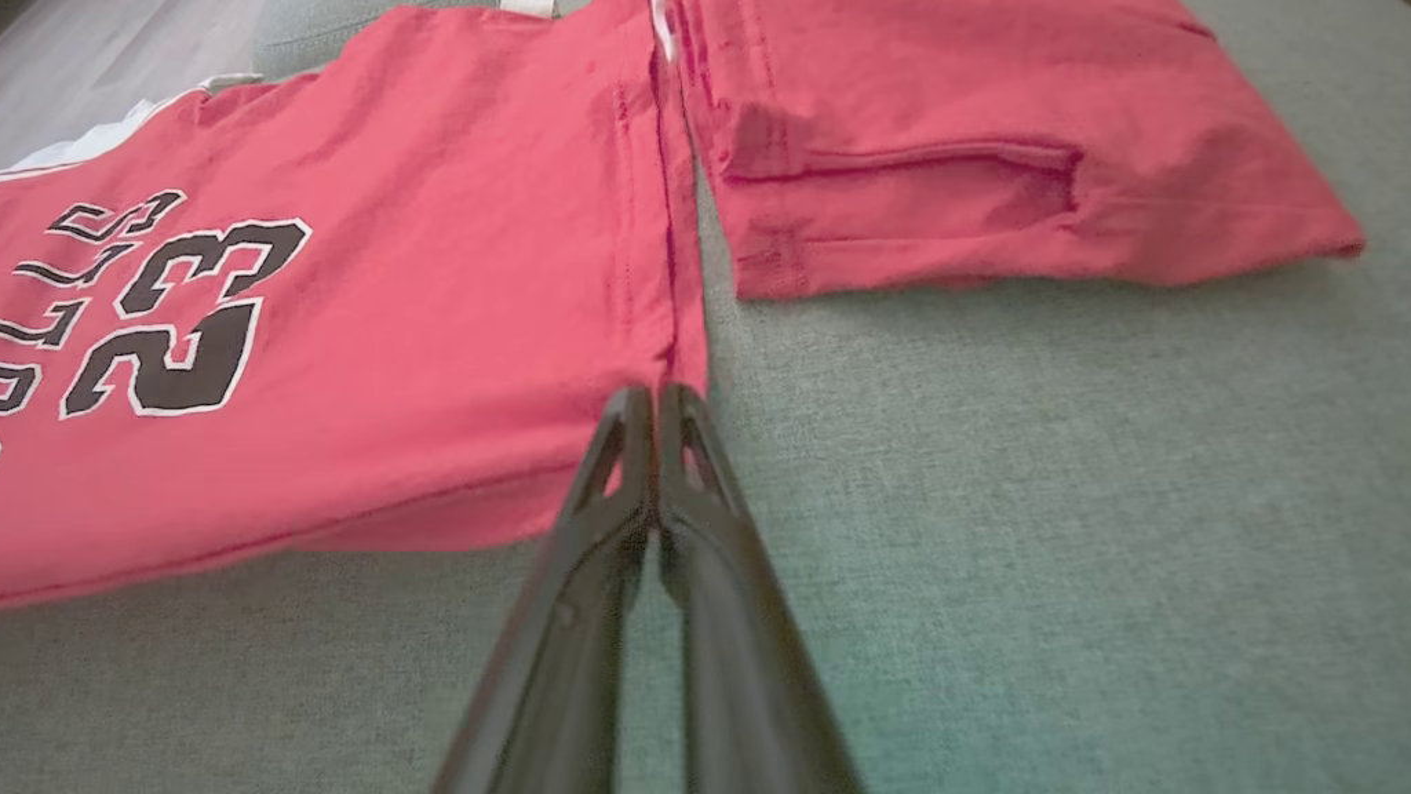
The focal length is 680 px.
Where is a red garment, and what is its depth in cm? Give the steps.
Position in the image: (979, 116)
Opposite edges: (689, 119), (1262, 100)
Span in the image = sqrt((1262 - 689)^2 + (119 - 100)^2) = 573 px
Physical span: about 15.0 cm
Distance from the camera = focal length * physical span / span in the image = 680 * 15.0 / 573 = 17.8 cm
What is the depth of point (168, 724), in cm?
16.7
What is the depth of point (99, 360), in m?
0.236
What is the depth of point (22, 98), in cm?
160.5
